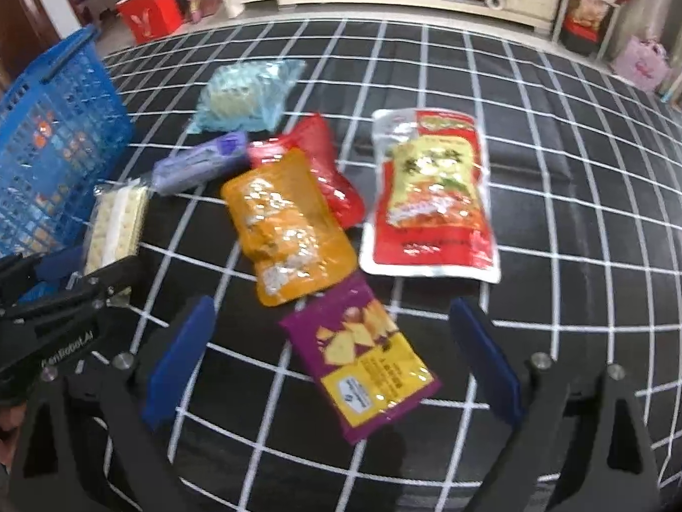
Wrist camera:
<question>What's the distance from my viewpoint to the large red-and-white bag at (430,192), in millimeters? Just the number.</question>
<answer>172</answer>
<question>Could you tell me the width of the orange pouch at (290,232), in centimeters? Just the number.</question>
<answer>5.9</answer>
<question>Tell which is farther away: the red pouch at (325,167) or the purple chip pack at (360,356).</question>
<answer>red pouch</answer>
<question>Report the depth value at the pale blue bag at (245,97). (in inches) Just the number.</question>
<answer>8.9</answer>
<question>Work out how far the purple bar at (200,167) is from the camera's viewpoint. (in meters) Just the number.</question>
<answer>0.205</answer>
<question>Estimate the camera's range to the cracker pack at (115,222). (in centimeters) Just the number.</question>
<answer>18.4</answer>
